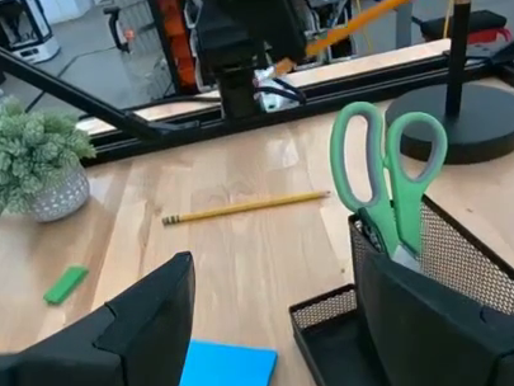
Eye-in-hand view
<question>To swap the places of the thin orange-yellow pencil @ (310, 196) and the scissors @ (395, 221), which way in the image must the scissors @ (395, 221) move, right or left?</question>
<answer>left</answer>
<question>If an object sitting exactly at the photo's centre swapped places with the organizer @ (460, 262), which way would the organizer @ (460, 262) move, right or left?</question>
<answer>left</answer>
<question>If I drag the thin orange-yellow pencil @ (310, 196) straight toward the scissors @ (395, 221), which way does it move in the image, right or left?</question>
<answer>right</answer>
